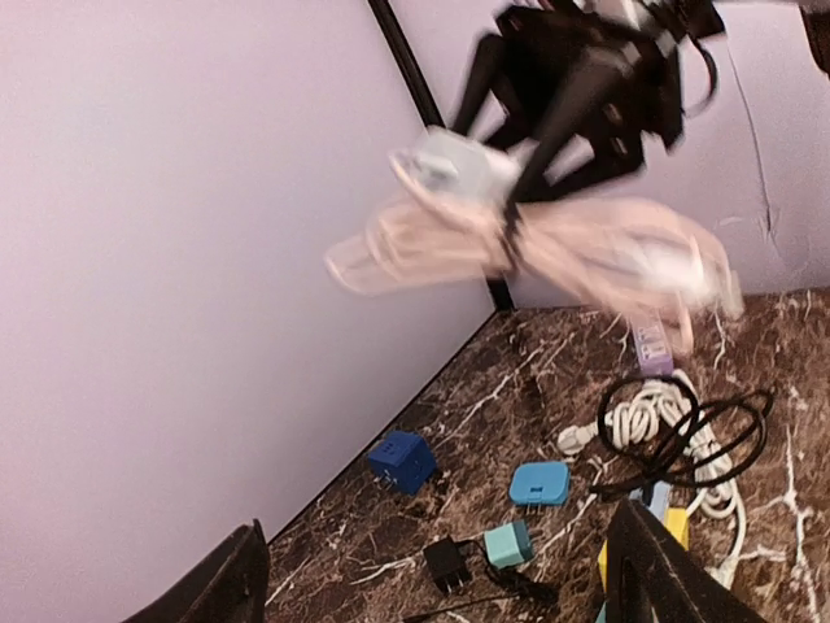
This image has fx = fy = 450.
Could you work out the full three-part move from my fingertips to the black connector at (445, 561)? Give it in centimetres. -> right: 3.8, down: 30.7, forward: 20.5
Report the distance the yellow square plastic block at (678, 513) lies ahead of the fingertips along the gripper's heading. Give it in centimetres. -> 12.5
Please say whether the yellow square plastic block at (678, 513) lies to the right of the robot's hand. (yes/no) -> yes
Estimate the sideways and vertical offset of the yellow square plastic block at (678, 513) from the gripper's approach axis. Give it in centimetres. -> right: 20.5, down: 16.1
